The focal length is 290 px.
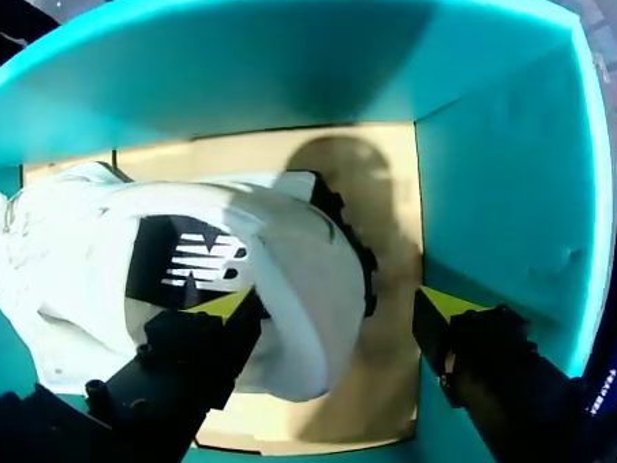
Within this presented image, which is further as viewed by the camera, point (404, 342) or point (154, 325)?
point (404, 342)

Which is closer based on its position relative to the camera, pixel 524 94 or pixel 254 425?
pixel 524 94

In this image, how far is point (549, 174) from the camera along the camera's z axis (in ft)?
0.210

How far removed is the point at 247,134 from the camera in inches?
6.62

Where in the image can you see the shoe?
(98,256)

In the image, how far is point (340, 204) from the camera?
172mm

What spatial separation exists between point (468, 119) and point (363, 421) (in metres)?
0.241

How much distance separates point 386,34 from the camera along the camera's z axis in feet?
0.182

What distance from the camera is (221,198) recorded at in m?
0.091

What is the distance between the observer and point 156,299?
0.142m

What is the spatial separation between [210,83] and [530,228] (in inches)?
4.63

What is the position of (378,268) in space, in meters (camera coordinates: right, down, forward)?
(0.046, 0.025, 0.186)

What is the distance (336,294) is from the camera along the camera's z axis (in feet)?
0.250

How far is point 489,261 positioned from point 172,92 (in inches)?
5.54

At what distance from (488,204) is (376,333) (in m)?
0.127

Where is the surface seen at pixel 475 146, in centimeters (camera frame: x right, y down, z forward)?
(7.2, -3.5, 10.6)

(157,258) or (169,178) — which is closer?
(157,258)

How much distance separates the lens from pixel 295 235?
0.273 ft
